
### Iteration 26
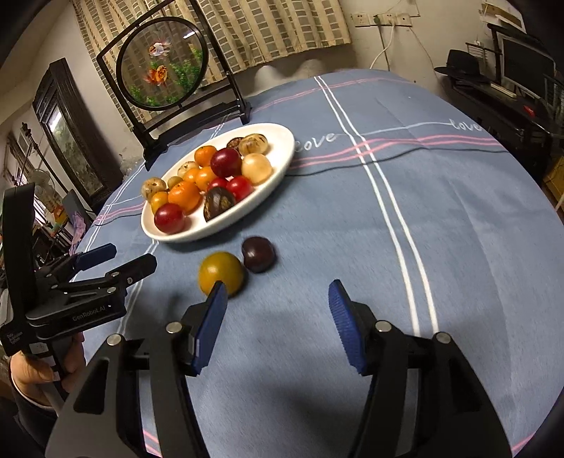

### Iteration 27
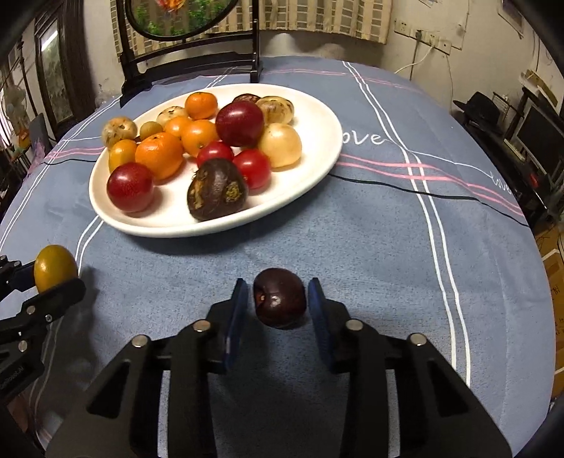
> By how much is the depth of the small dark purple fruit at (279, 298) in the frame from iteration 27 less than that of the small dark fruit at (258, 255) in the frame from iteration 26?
75 mm
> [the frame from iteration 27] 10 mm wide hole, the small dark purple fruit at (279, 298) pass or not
no
